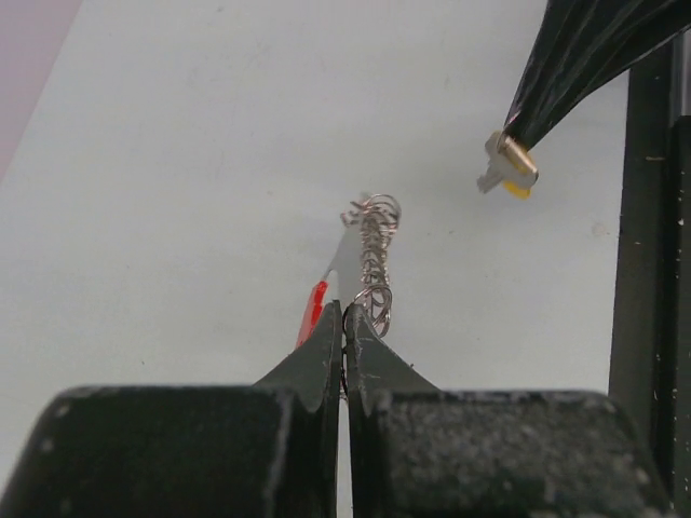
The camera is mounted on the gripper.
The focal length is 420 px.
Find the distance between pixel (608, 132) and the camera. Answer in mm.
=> About 373 mm
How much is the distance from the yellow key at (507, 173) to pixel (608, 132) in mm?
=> About 276 mm
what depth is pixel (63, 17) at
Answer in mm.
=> About 583 mm
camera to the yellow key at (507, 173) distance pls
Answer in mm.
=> About 169 mm
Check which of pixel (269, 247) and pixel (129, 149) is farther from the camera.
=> Pixel (129, 149)
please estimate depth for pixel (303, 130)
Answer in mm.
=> About 449 mm
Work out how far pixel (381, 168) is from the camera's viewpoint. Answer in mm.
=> About 414 mm
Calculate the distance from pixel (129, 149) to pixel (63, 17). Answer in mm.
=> About 261 mm
